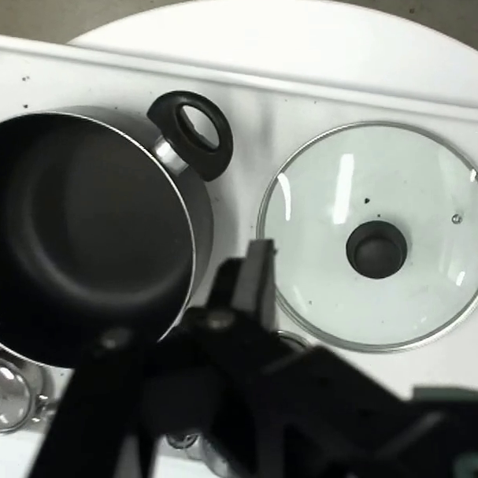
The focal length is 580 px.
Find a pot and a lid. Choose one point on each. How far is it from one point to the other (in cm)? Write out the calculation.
Pot: pixel (73, 207), depth ≈ 62.6 cm
Lid: pixel (378, 209), depth ≈ 59.5 cm
Difference in the image plane ≈ 32.7 cm
Depth difference = 62.6 - 59.5 = 3.1 cm
Distance = √(difference in the image plane² + depth difference²) = √(32.7² + 3.1²) = 32.8 cm
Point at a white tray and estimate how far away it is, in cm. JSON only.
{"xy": [14, 75], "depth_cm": 58.3}
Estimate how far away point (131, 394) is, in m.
0.094
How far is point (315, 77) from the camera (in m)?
0.568
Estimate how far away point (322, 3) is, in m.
0.551
